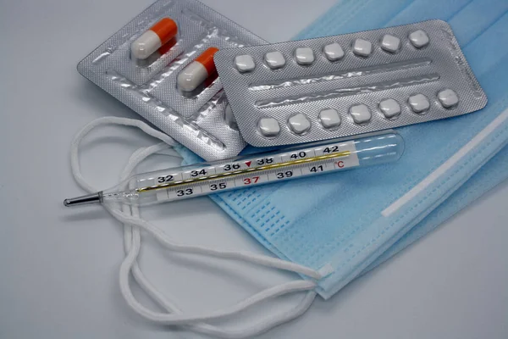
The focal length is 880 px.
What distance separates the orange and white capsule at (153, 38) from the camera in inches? It's 13.2 inches away.
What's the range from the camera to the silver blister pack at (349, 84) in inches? Somewhere near 13.1 inches.
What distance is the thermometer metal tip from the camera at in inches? 12.2 inches or so.
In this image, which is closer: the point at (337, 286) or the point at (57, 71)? That would be the point at (337, 286).
